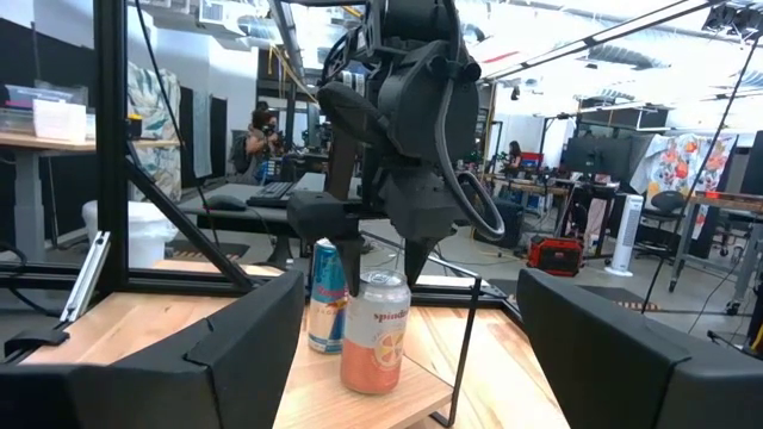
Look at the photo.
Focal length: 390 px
* **end-effector offset to the orange can:** Left 1.0 centimetres; down 15.8 centimetres; forward 22.8 centimetres
